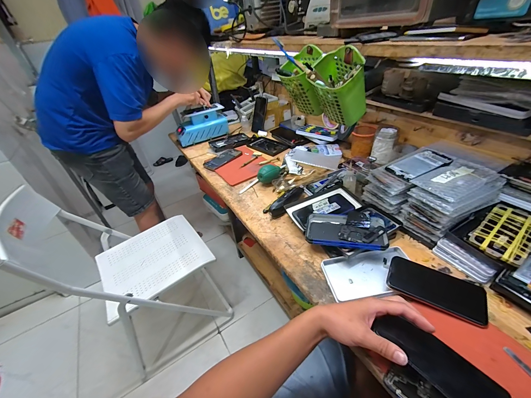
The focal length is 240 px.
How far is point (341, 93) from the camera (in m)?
0.462
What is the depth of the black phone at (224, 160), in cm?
97.5
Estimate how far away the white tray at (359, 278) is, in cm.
50.1
